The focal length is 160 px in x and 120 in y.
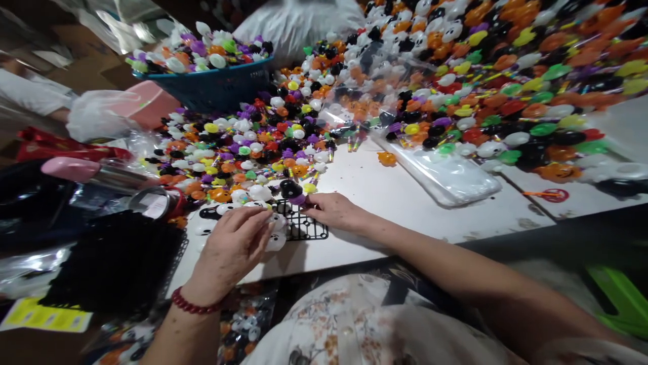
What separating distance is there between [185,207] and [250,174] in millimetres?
237

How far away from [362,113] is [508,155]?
0.342 meters

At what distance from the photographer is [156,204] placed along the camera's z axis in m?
0.465

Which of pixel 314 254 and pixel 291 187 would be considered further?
pixel 314 254

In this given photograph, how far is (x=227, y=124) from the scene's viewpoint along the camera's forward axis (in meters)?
0.441

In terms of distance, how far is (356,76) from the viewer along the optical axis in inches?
19.61

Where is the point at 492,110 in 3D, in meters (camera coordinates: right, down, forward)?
(0.386, -0.216, 0.357)

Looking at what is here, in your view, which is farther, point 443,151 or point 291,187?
point 443,151

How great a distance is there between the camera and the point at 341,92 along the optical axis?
51.8cm

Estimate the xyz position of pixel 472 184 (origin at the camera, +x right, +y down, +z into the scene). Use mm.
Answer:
(306, 4, 319)

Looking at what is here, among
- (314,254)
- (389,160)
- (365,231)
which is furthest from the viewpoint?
(389,160)

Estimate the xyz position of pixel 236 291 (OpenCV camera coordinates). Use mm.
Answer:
(-330, 576, 643)

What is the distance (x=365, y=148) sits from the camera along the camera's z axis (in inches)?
17.32

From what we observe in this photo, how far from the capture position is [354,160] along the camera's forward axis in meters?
0.428

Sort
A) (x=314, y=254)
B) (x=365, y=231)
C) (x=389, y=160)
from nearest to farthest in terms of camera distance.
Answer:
1. (x=365, y=231)
2. (x=314, y=254)
3. (x=389, y=160)

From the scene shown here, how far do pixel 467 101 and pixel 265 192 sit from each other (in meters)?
0.511

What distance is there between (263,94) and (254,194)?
40.9 cm

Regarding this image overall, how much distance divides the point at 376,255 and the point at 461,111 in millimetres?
451

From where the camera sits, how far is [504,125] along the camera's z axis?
336 millimetres

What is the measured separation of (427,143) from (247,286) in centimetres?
86.9

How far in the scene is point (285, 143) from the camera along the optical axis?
447mm

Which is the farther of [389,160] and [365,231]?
[389,160]

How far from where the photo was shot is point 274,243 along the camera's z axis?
0.832 ft
